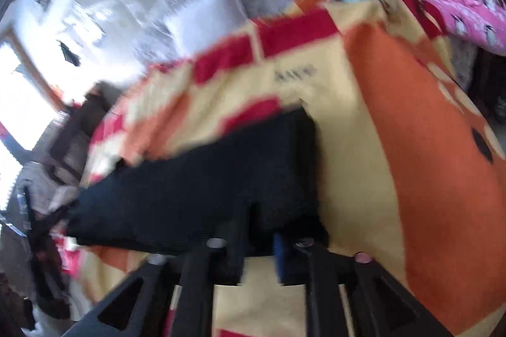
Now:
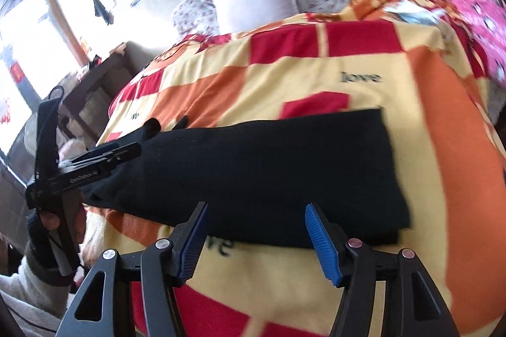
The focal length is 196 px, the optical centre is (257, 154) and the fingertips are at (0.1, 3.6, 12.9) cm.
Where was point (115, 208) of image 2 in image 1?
[100, 243]
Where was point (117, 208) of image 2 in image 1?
[102, 244]
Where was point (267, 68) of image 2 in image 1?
[210, 87]
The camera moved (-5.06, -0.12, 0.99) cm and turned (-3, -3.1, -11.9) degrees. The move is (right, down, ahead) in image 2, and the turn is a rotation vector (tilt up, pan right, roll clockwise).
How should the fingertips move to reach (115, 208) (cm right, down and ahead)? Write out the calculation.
Same point in image 1: (100, 243)
Lens distortion: too large to triangulate
Depth ≈ 21.1 cm
Right of the camera ≈ -19.7 cm
Down from the camera ≈ 7.5 cm
Offset = (right, down, depth) − fingertips = (-19.7, 7.5, 21.1) − (0.1, 3.6, 12.9) = (-19.8, 3.9, 8.2) cm
Would the fingertips close on that exact spot? no
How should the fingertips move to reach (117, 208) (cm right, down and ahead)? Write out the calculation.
Same point in image 1: (102, 244)
Lens distortion: too large to triangulate
Depth ≈ 20.9 cm
Right of the camera ≈ -19.2 cm
Down from the camera ≈ 7.4 cm
Offset = (right, down, depth) − fingertips = (-19.2, 7.4, 20.9) − (0.1, 3.6, 12.9) = (-19.3, 3.8, 8.0) cm
Would the fingertips close on that exact spot? no
